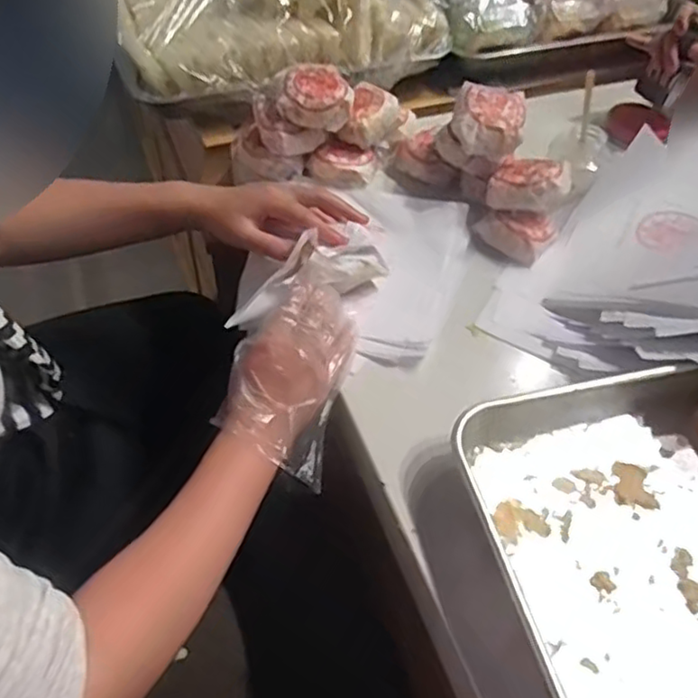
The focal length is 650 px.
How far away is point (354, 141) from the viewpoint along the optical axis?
0.669 metres

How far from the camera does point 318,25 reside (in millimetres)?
741

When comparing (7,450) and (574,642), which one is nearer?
(574,642)

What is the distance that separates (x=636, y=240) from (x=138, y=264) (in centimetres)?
121.8

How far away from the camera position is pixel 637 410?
0.532 meters

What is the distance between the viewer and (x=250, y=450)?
487 mm

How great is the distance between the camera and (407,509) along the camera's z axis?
473mm

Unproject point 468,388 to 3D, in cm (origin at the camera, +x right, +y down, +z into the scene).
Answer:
(10.0, 3.3, 54.6)

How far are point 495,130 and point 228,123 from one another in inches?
12.12

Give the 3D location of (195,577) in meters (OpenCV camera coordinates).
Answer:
(-0.101, 0.150, 0.427)

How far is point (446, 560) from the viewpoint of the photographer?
0.470 meters

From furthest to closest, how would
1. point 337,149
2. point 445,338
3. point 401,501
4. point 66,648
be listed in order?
point 337,149 → point 445,338 → point 401,501 → point 66,648

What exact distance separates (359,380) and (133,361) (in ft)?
1.162

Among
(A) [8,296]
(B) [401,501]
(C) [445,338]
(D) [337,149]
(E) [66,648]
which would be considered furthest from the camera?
(A) [8,296]

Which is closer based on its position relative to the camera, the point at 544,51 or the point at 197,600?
the point at 197,600

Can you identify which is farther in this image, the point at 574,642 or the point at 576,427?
the point at 576,427

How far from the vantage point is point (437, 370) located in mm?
554

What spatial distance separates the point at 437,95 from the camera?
2.667ft

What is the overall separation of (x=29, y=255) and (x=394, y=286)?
1.122ft

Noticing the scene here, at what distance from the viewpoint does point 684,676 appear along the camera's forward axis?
0.413 m

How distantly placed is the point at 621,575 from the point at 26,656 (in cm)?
37.2

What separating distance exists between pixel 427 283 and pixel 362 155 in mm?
168

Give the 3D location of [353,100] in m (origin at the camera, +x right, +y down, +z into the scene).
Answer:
(0.004, -0.250, 0.654)
